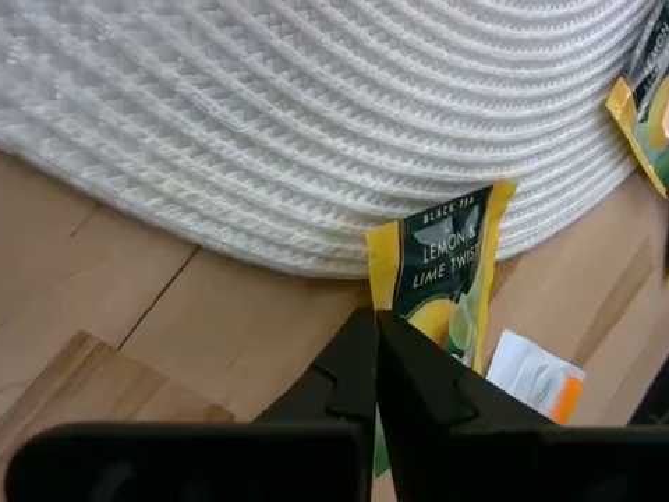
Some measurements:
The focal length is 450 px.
Q1. Guess how far the yellow lemon tea packet at column 441, row 285 is from the lens.
A1. ~12.6cm

Q2. does the spot at column 271, row 177 sit further than 6cm away from the lens
Answer yes or no.
A2. Yes

Q3. Range to the spot at column 453, row 255?
A3. ~12.6cm

Q4. Which is at less depth: the spot at column 402, row 342 or the spot at column 551, row 53?
A4. The spot at column 402, row 342

Q5. Would the spot at column 166, row 81 be more than 17cm from the camera in this shot? Answer yes or no.
A5. No

Q6. Is it the spot at column 85, row 215 or the spot at column 583, row 212 that's closer to the camera?
A6. The spot at column 85, row 215

